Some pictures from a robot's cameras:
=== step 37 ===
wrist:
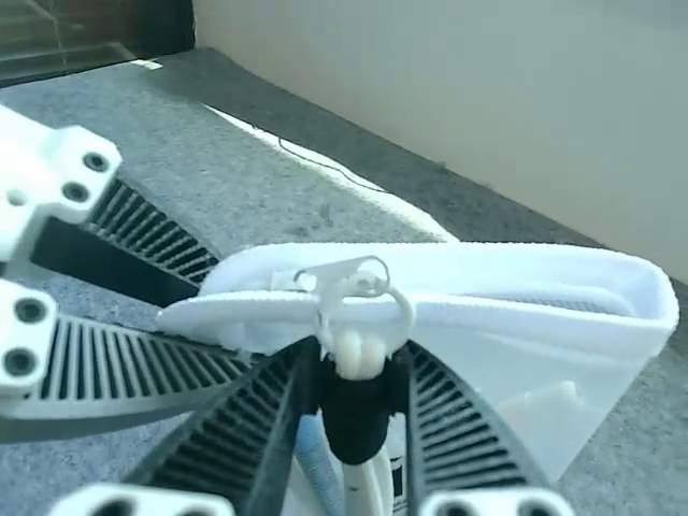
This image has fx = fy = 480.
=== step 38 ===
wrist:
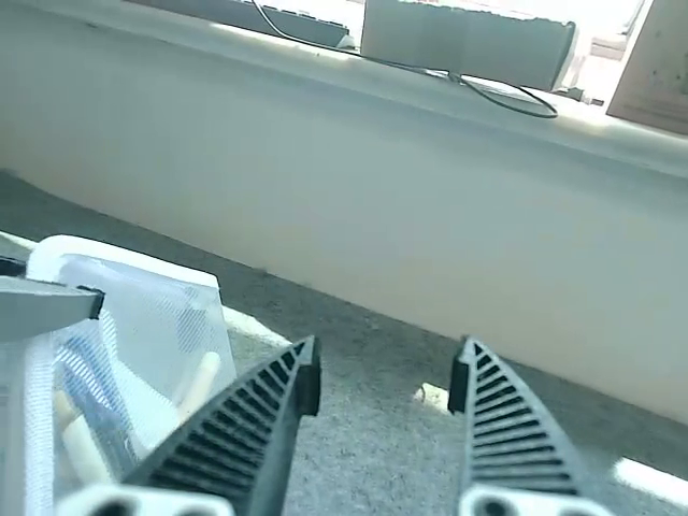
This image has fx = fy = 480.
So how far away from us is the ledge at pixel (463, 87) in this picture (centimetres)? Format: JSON {"result_cm": 40.5}
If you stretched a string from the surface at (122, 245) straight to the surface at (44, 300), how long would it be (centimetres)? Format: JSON {"result_cm": 42.3}
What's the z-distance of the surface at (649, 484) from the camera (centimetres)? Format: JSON {"result_cm": 40.2}
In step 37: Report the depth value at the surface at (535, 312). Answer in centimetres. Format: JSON {"result_cm": 12.0}
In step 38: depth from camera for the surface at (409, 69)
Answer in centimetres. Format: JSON {"result_cm": 42.1}
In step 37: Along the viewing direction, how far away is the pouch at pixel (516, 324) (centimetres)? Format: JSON {"result_cm": 12.2}
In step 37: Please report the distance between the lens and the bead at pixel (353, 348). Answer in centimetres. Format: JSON {"result_cm": 11.6}
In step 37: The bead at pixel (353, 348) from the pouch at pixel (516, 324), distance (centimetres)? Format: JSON {"result_cm": 4.2}
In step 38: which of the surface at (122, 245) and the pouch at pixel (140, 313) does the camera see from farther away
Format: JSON {"result": "surface at (122, 245)"}
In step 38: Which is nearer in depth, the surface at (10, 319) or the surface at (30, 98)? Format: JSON {"result": "surface at (10, 319)"}
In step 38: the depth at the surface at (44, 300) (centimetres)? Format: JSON {"result_cm": 17.9}
